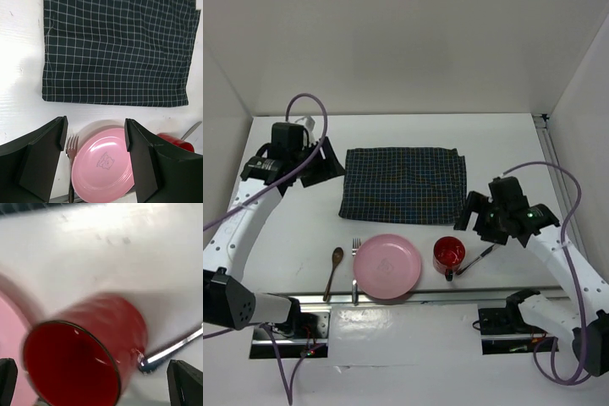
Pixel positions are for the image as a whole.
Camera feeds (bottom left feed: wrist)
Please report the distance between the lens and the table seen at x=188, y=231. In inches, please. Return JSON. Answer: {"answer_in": 8.8}
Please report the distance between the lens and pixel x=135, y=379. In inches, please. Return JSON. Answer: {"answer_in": 11.5}
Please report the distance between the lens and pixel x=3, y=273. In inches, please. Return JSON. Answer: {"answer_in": 12.6}
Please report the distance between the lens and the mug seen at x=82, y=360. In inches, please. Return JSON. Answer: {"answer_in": 11.0}
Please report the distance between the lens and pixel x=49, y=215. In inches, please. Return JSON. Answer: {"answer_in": 10.7}
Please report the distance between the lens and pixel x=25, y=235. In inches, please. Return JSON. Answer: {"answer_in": 11.4}
